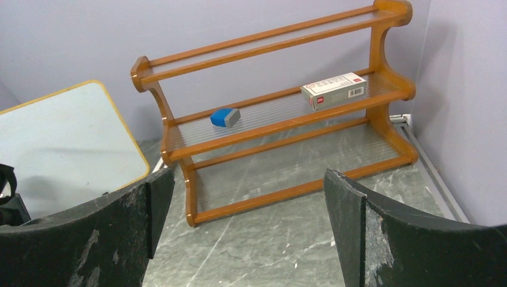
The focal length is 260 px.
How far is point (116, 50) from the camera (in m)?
0.691
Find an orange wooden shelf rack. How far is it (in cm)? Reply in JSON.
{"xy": [390, 88], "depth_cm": 52.7}
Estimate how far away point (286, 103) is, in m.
0.567
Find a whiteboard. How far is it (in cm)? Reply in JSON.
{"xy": [69, 149], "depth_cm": 60.7}
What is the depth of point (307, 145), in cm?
66.8
